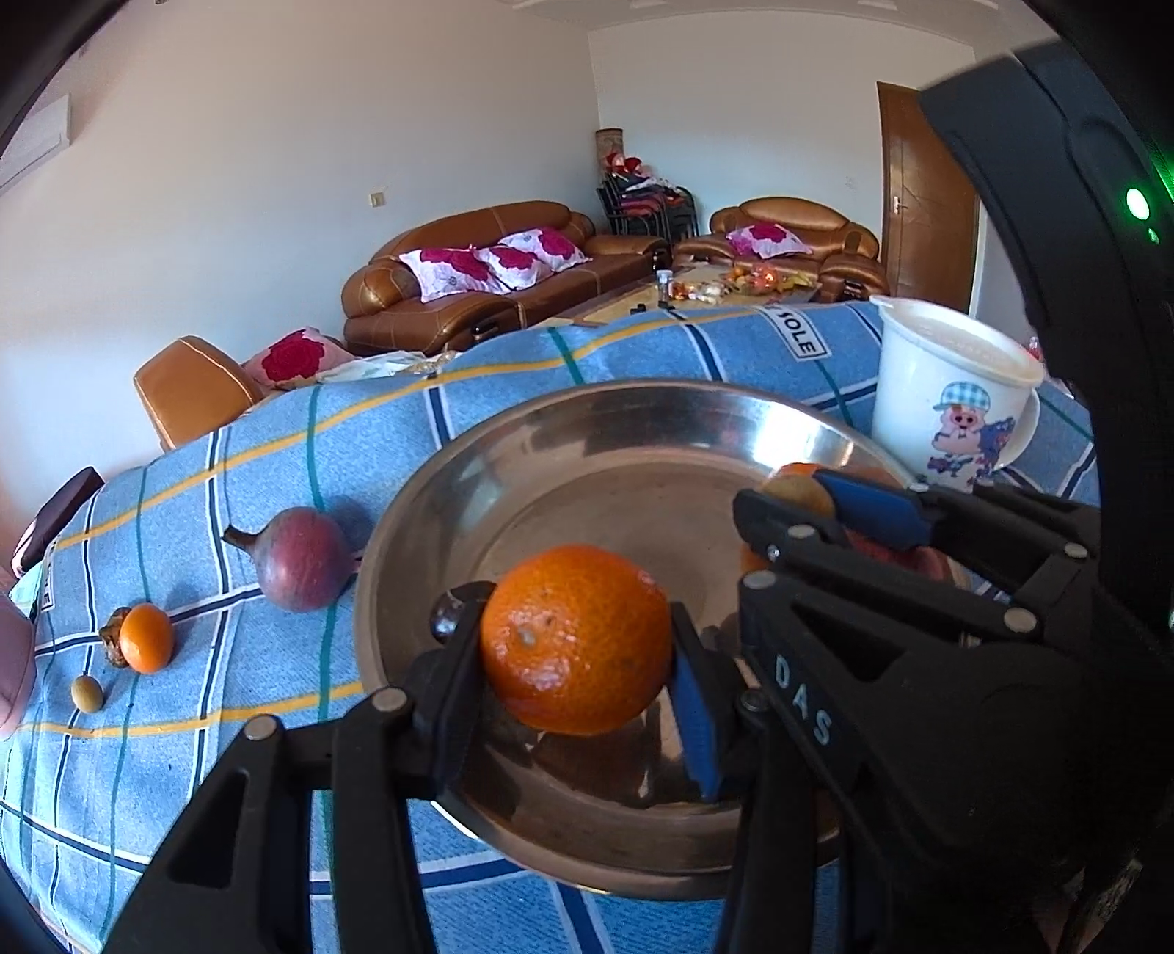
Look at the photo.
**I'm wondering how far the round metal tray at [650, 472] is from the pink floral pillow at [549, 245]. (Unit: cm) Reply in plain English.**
It's about 278.4 centimetres.

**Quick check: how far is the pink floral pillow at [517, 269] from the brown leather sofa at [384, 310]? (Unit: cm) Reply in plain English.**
Roughly 74.8 centimetres.

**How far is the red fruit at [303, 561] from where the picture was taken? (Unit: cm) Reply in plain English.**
About 16.8 centimetres from the camera.

